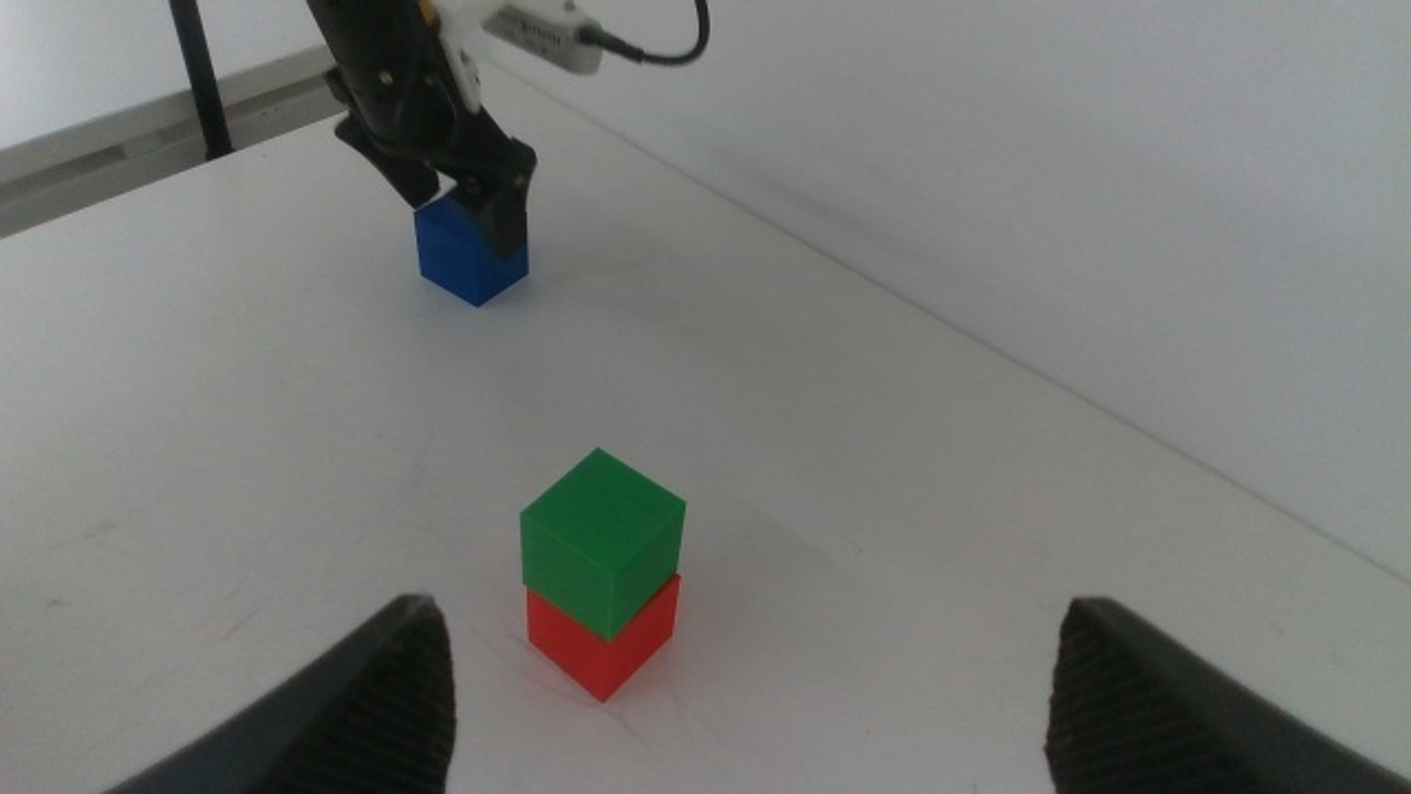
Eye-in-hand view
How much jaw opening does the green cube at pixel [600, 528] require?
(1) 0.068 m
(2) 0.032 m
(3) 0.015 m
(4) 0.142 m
1

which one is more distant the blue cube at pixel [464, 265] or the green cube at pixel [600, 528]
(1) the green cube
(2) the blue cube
2

